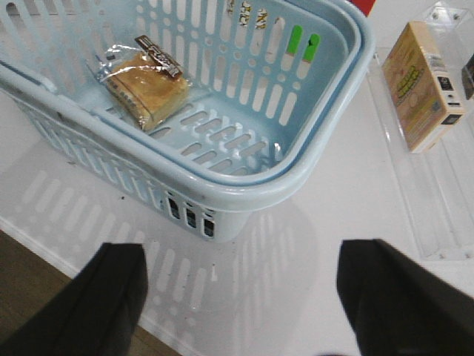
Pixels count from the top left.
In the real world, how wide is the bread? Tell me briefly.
Width-wise, the bread comes in at 0.079 metres.
